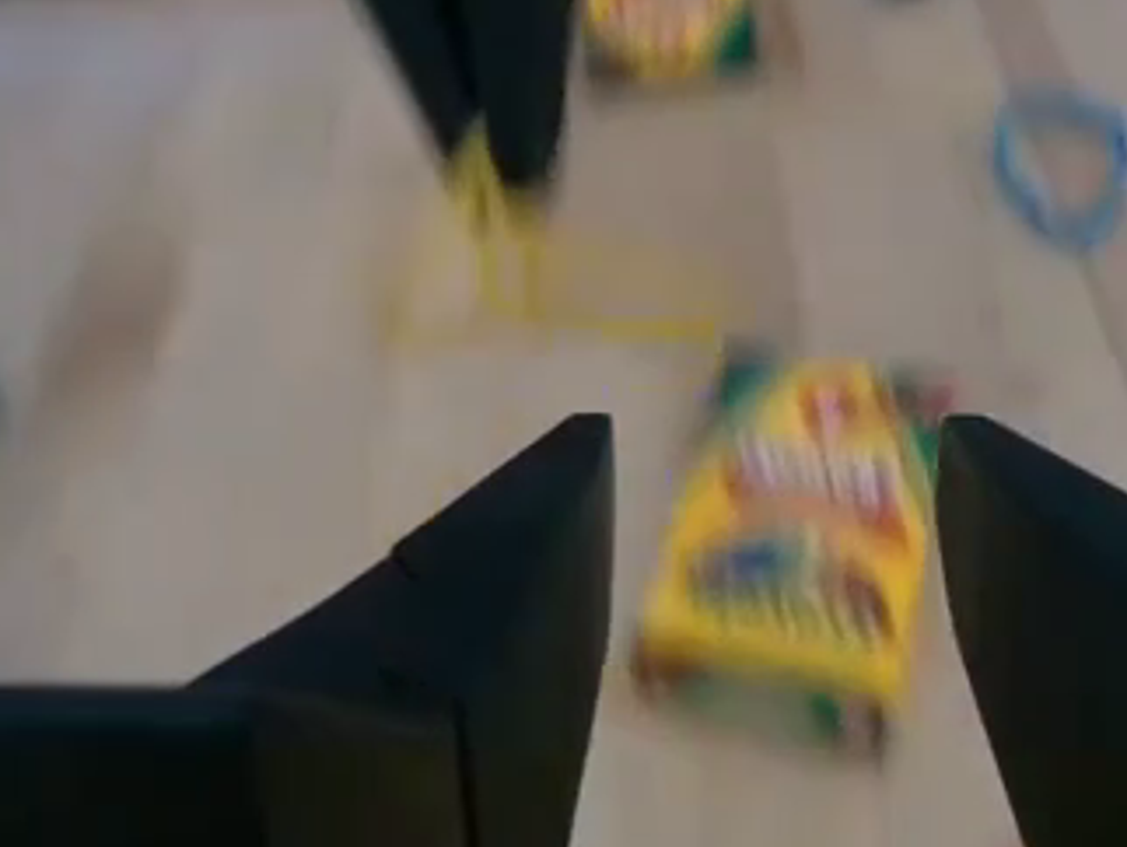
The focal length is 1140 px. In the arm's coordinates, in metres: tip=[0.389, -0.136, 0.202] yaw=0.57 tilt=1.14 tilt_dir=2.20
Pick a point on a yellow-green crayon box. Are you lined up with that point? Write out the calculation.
Yellow-green crayon box: at (806, 530)
Spot straight below the gripper: below the image
Error right in the image ≈ 0.005 m
Error up in the image ≈ 0.112 m
Image right, in the arm's axes = (cos(yaw), sin(yaw)) = (cos(0.57), sin(0.57)) = (0.842, 0.540)
Image up, in the arm's axes = (-sin(yaw), cos(yaw)) = (-0.540, 0.842)
Move = error right × image right + error up × image up = 0.005 × (0.842, 0.540) + 0.112 × (-0.540, 0.842) = (-0.056, 0.097) m
Target = tip + move = (0.389, -0.136) + (-0.056, 0.097) = (0.333, -0.039) m
Length of the move = √((-0.056)² + 0.097²) = 0.112 m
Lined up (within 0.02 m)? 0.112 ≥ 0.02, so no
